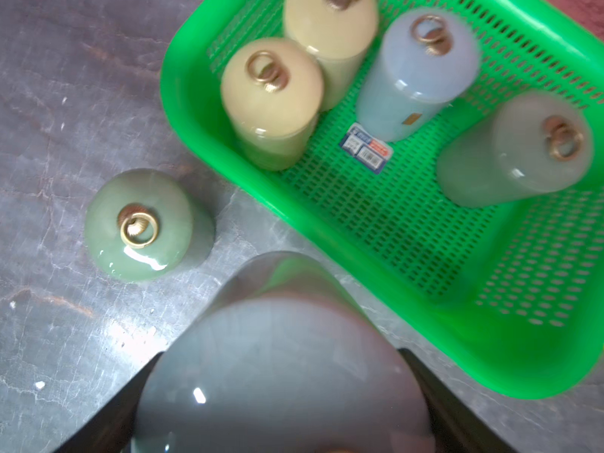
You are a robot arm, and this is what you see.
How much more distant than pixel [258, 387] is pixel [400, 182]? No need to be exact. Say it as you would aloud.
Twenty-four centimetres
how far pixel [258, 387] from pixel [400, 182]
No need to be exact. Say it as you would aloud.
Twenty-eight centimetres
How much distance separates the camera from pixel [244, 36]? No need to be exact. Say it as you would aloud.
Twenty-three centimetres
